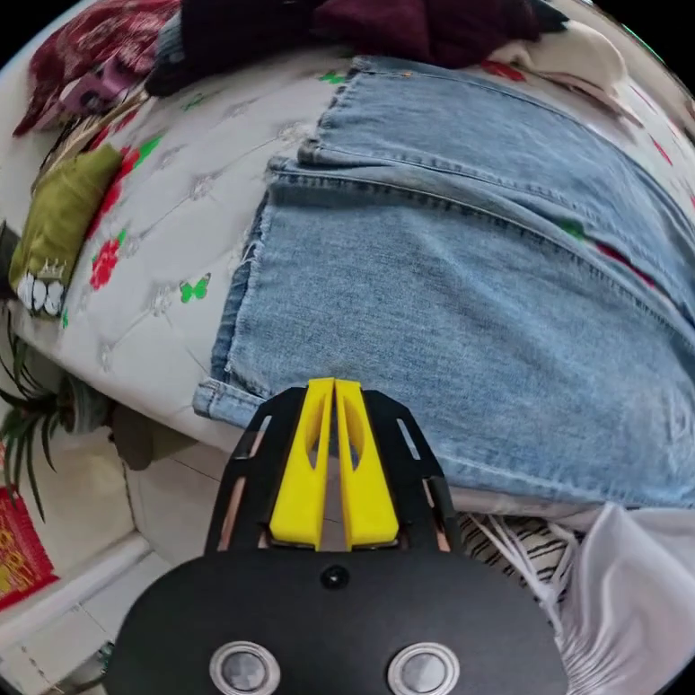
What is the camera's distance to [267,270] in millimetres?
196

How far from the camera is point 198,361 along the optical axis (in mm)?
195

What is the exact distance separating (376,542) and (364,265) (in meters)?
0.17

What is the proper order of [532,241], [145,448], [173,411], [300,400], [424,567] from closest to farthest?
[424,567] → [300,400] → [532,241] → [173,411] → [145,448]

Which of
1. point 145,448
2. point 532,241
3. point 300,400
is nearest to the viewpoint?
point 300,400

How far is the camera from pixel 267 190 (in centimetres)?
20.6

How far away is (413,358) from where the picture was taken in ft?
0.56

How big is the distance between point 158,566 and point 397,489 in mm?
2195

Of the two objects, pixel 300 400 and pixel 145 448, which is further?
pixel 145 448

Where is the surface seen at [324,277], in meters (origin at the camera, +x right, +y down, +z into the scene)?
(-0.017, -0.054, 0.187)

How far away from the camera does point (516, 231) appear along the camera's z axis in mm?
162

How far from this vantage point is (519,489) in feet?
0.49

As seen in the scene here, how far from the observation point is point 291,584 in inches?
1.47

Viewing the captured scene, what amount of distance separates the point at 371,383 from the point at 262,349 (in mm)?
86

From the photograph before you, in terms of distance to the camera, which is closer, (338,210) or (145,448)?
(338,210)

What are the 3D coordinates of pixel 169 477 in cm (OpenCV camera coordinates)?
(-99.3, 68.8, 105.5)

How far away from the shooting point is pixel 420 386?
0.556 feet

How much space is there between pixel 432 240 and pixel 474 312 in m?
0.06

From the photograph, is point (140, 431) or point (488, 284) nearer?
point (488, 284)

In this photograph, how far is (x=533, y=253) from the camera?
0.16 metres

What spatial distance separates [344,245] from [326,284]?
0.111ft

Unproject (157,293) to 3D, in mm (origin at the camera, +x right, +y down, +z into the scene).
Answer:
(-191, -61, 211)

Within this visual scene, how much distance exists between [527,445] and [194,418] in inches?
11.09
